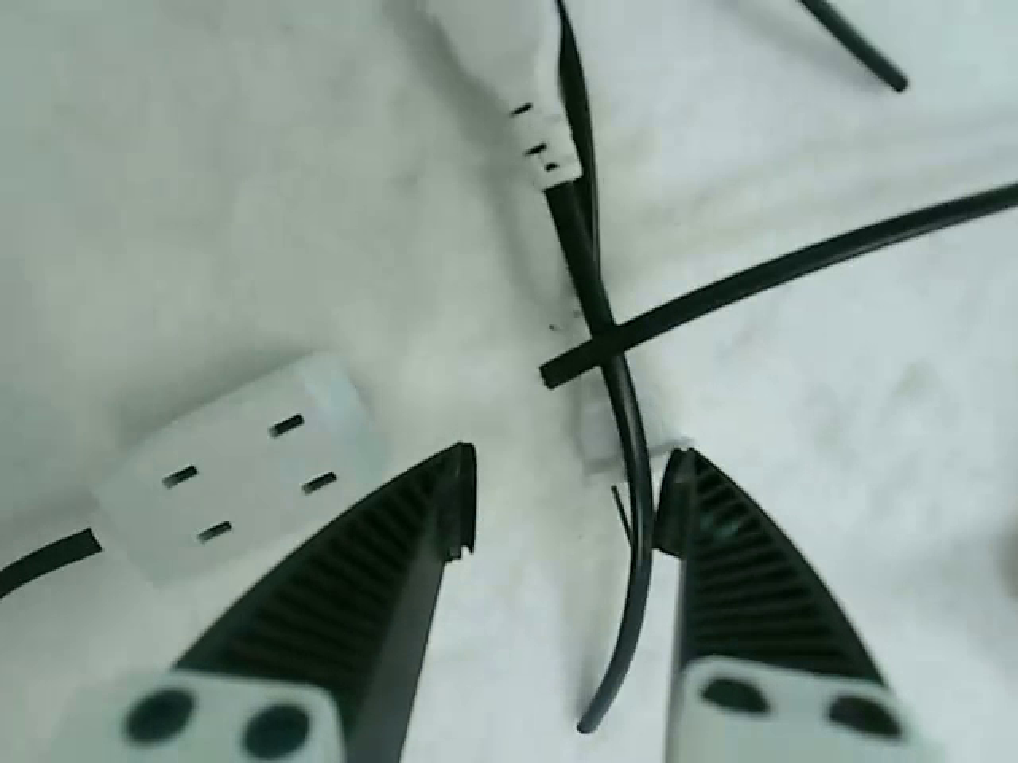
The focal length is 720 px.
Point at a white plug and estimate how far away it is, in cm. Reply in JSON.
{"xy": [274, 460], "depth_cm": 14.5}
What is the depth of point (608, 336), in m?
0.14
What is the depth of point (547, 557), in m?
0.16
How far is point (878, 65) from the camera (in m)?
0.14
